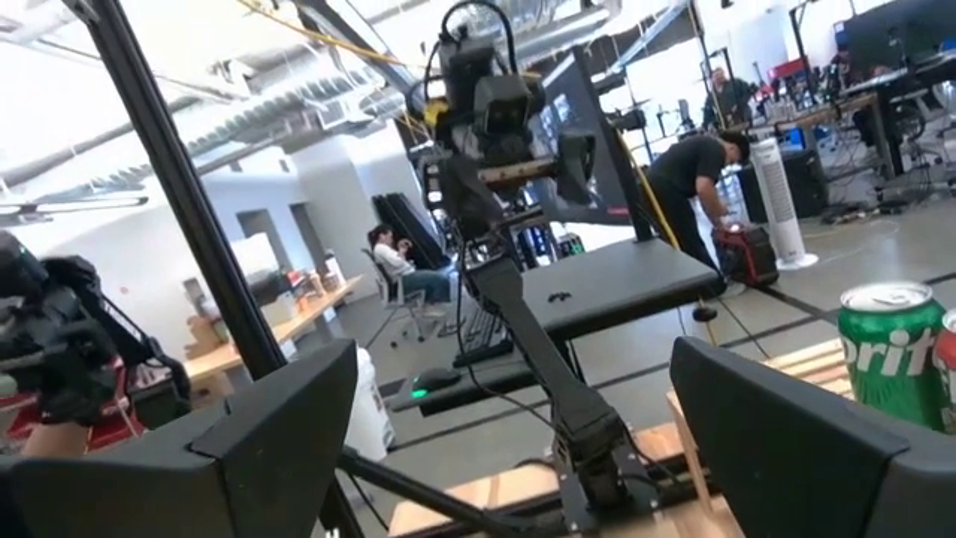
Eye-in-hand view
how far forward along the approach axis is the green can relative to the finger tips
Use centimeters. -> Around 22.0 centimeters.
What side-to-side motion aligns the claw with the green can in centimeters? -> Right by 29.4 centimeters.
